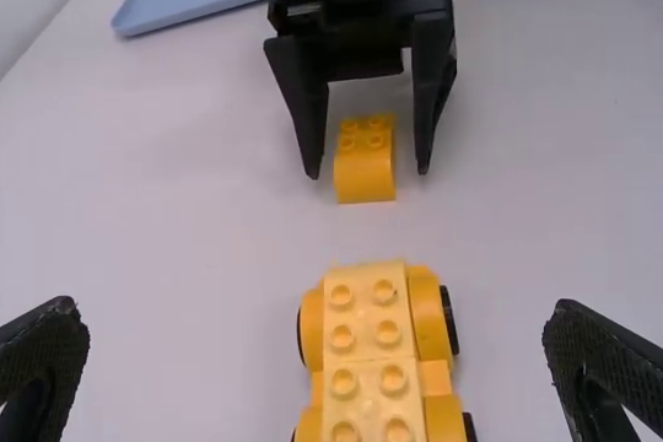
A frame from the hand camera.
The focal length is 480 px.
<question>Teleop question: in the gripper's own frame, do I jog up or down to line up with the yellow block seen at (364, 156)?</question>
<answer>down</answer>
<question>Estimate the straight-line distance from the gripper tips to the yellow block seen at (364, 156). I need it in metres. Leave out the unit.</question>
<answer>0.165</answer>
